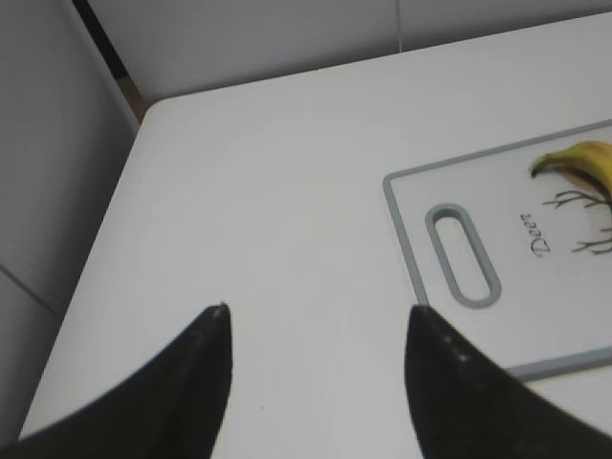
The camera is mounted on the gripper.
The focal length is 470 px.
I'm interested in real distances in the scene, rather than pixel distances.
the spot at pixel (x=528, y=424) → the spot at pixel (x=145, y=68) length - 29.7 inches
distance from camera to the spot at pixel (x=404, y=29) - 26.7 inches
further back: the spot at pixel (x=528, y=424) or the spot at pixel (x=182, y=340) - the spot at pixel (x=182, y=340)
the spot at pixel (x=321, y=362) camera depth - 15.3 inches
